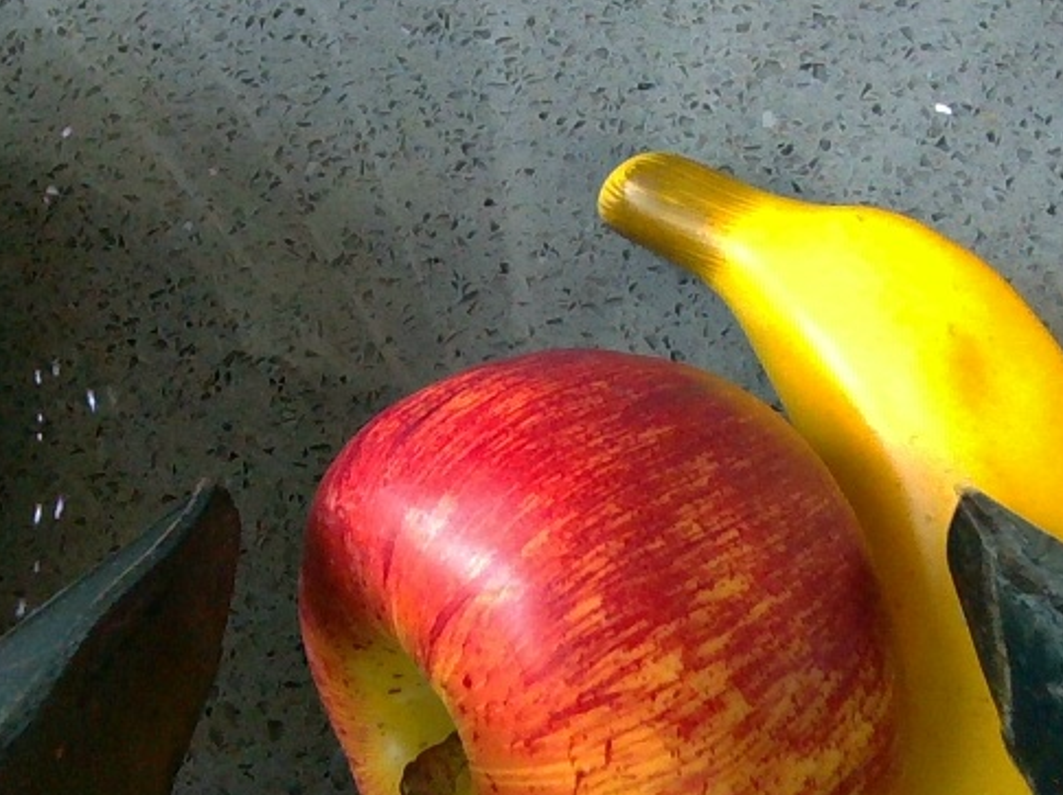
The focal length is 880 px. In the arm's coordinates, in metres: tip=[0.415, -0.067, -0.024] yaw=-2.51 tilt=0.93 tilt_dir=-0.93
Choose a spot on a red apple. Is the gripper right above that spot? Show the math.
Red apple: pixel (616, 607)
Spot straight below the gripper: (582, 516)
Offset right in the image ~ 0.002 m
Offset up in the image ~ -0.013 m
Image right, in the arm's axes = (cos(yaw), sin(yaw)) = (cos(-2.51), sin(-2.51)) = (-0.807, -0.590)
Image up, in the arm's axes = (-sin(yaw), cos(yaw)) = (0.590, -0.807)
Move = offset right * image right + offset up * image up = 0.002 * (-0.807, -0.590) + (-0.013) * (0.590, -0.807) = (-0.009, 0.009) m
New position = tip + move = (0.415, -0.067) + (-0.009, 0.009) = (0.406, -0.058) m
Distance to move = sqrt((-0.009)**2 + 0.009**2) = 0.013 m
Lined up (within 0.02 m)? 0.013 < 0.02, so yes
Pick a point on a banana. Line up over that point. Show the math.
Banana: pixel (901, 388)
Spot straight below the gripper: (582, 516)
Offset right in the image ~ 0.049 m
Offset up in the image ~ 0.023 m
Image right, in the arm's axes = (cos(yaw), sin(yaw)) = (cos(-2.51), sin(-2.51)) = (-0.807, -0.590)
Image up, in the arm's axes = (-sin(yaw), cos(yaw)) = (0.590, -0.807)
Move = offset right * image right + offset up * image up = 0.049 * (-0.807, -0.590) + 0.023 * (0.590, -0.807) = (-0.026, -0.047) m
New position = tip + move = (0.415, -0.067) + (-0.026, -0.047) = (0.389, -0.114) m
Distance to move = sqrt((-0.026)**2 + (-0.047)**2) = 0.054 m
Lined up before the move (within 0.02 m)? 0.054 >= 0.02, so no
